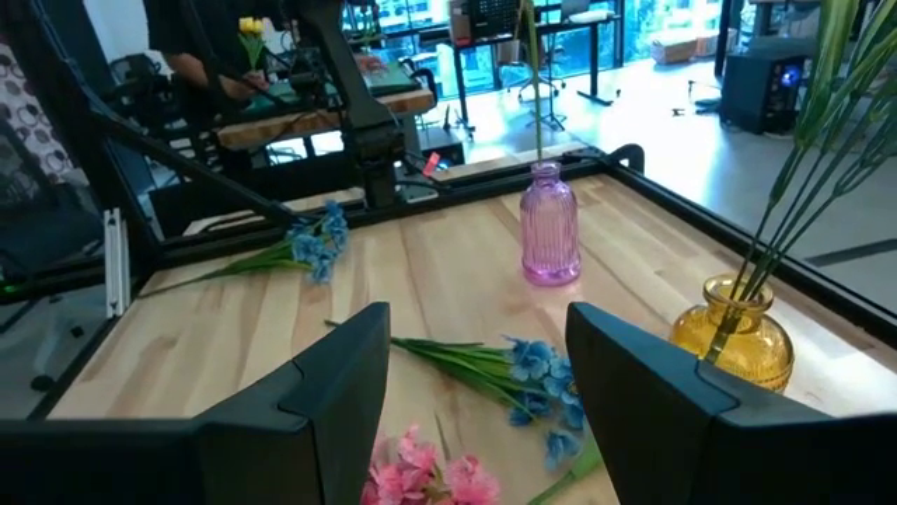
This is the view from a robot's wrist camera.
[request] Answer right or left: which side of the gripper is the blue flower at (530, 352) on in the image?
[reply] Right
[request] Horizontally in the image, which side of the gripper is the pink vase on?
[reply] Right
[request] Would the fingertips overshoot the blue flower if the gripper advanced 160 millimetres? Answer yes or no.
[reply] No
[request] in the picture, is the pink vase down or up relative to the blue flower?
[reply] Up
